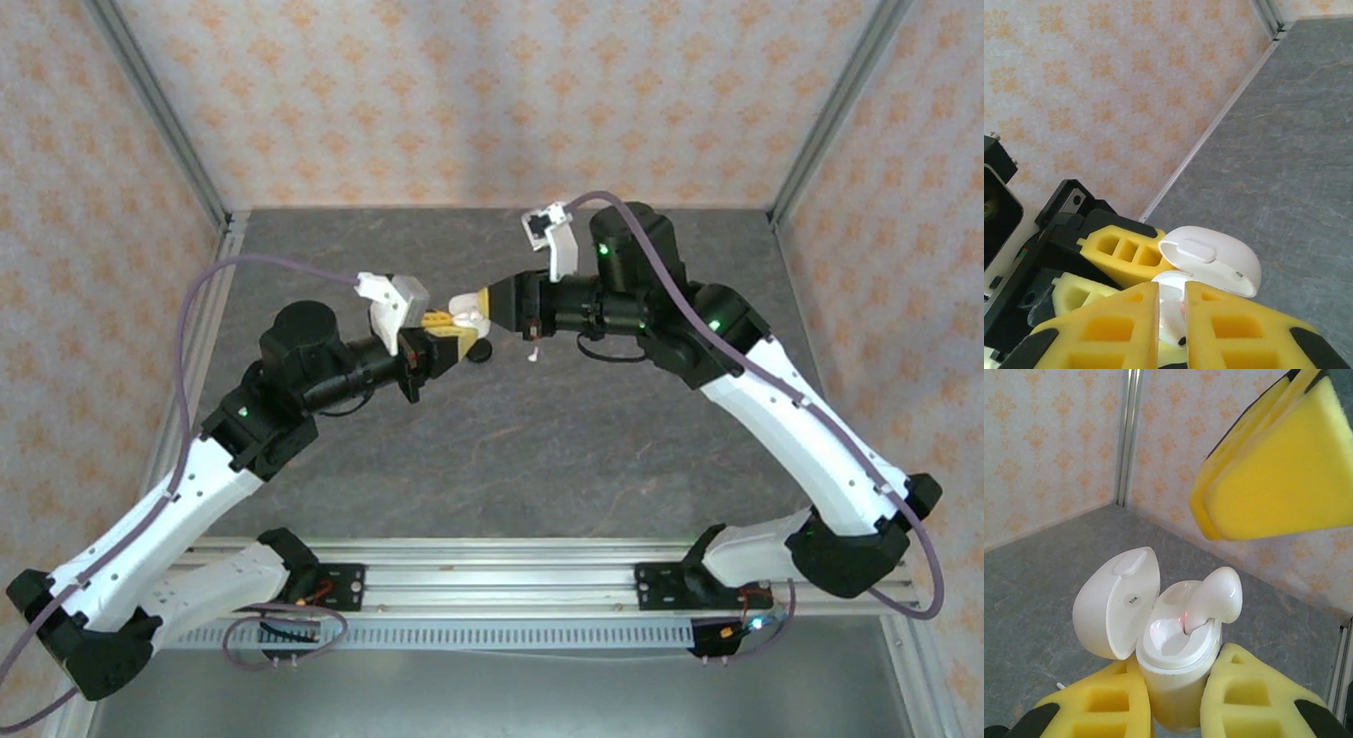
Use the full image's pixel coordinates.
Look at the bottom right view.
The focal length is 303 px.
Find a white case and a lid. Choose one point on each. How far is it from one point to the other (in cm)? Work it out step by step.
White case: at (1175, 665), depth ≈ 7.1 cm
Lid: at (1116, 600), depth ≈ 7.8 cm
Gap across the image ≈ 2.1 cm
Depth gap = 7.8 − 7.1 = 0.7 cm
Total distance = √(gap across the image² + depth gap²) = √(2.1² + 0.7²) = 2.2 cm
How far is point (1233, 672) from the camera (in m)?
0.073
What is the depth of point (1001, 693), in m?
0.419
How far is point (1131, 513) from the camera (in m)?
0.910
